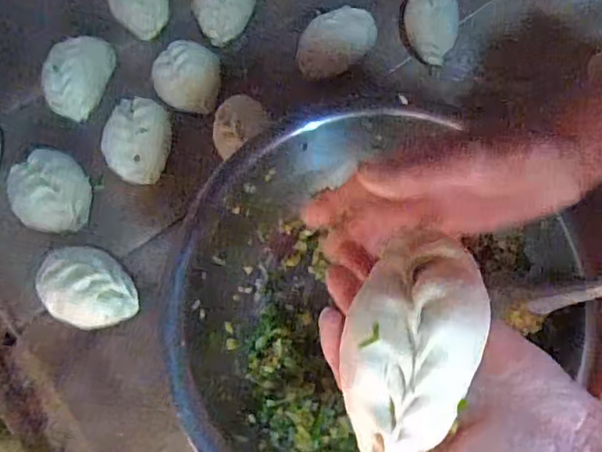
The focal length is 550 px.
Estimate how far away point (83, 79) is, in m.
0.609
